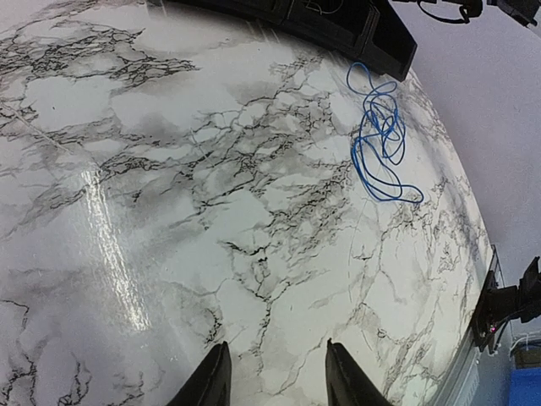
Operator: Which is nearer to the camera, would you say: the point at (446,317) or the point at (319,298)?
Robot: The point at (319,298)
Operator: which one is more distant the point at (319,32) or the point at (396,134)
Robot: The point at (396,134)
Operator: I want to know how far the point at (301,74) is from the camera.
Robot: 26.8 cm
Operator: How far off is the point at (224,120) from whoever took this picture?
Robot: 19.3 cm
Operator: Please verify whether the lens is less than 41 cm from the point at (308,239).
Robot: Yes
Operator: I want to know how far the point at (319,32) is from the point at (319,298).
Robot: 26.4 cm
